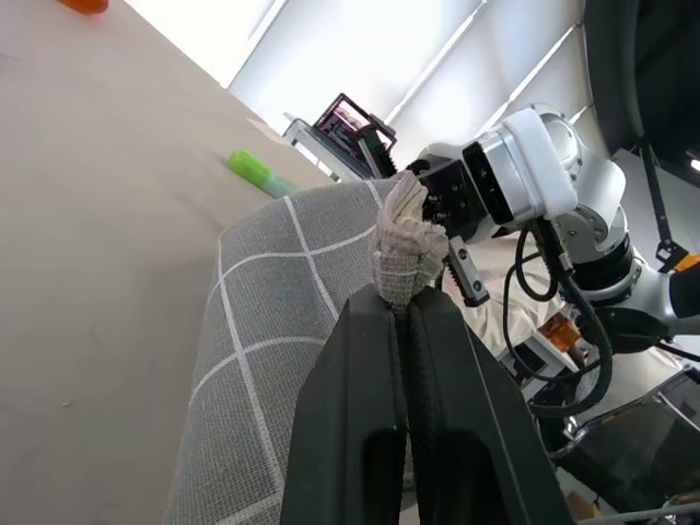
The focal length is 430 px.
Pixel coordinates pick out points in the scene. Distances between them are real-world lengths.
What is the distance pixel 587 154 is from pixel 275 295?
234mm

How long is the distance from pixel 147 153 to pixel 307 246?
0.656 ft

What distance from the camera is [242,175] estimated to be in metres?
0.40

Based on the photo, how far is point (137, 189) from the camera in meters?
0.25

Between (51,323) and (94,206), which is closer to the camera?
(51,323)

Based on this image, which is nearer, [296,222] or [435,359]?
[435,359]

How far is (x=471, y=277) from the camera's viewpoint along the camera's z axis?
0.22m

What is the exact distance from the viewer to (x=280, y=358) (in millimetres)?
120

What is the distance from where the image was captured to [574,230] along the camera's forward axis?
0.953 ft

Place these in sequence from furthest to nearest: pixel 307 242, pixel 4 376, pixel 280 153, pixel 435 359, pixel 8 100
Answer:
pixel 280 153 → pixel 8 100 → pixel 307 242 → pixel 4 376 → pixel 435 359

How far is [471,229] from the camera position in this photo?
219 mm

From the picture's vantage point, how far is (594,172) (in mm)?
273

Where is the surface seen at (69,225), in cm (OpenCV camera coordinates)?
(-12.2, -1.7, 18.3)

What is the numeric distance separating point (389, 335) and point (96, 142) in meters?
0.26

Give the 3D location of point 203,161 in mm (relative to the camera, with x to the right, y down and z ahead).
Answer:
(-126, -89, 366)

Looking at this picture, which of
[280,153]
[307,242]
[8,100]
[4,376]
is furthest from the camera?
[280,153]

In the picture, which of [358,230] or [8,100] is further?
[8,100]

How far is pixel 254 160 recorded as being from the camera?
1.356 ft

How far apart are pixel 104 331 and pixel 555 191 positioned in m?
0.18

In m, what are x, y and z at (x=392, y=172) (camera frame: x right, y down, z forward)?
(0.027, -0.062, 0.287)

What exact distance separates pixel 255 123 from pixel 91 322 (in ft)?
1.97

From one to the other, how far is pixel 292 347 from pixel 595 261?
0.28 meters

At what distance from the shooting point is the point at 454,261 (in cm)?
22.2
